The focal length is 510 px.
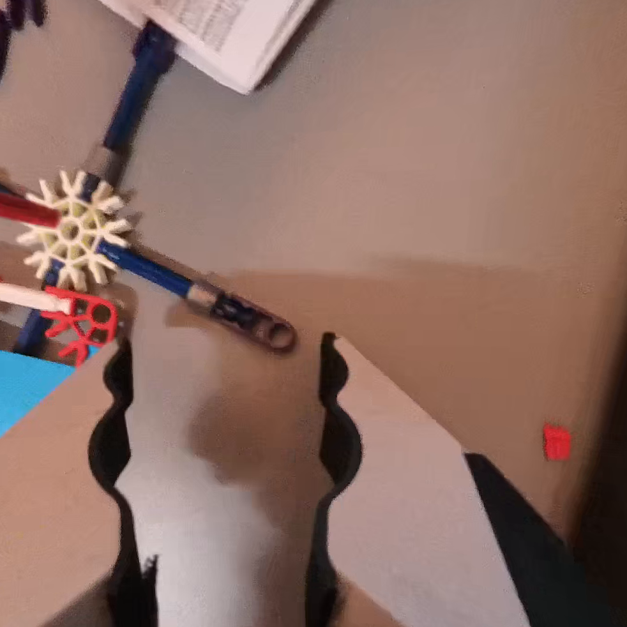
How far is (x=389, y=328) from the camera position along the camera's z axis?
0.17 m

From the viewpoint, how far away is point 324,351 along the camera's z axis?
144mm

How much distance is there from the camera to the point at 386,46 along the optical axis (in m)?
0.17

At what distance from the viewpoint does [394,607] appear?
2.49 inches

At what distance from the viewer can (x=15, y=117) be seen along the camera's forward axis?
17.3cm

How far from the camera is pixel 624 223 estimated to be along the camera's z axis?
0.17m
